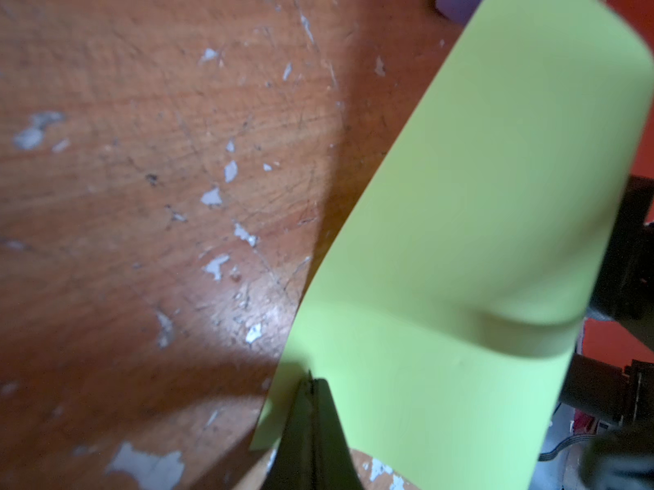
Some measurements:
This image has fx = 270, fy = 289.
Query: Would you say the spot at pixel (43,232) or the spot at pixel (211,268) is farther from the camera?
Result: The spot at pixel (211,268).
Query: How far away from the viewer does the spot at pixel (152,181) sit in centimeters?
Result: 5.9 cm.
Query: I want the one farther from the camera, the spot at pixel (227,422) or the spot at pixel (343,331).
Result: The spot at pixel (343,331).
Query: What's the z-distance of the spot at pixel (322,442) from the camera in centimeters?
Result: 6.8 cm.
Query: How far from the camera would you say the spot at pixel (237,319) is in centimeters?
Result: 7.7 cm.
Query: Estimate the distance that separates the spot at pixel (43,232) and the spot at pixel (211,268). I need it in centimeters.
Result: 3.3 cm.
Query: I want to know how far the spot at pixel (152,181) is from the spot at pixel (322,442). I need it in centimeters.
Result: 7.1 cm.
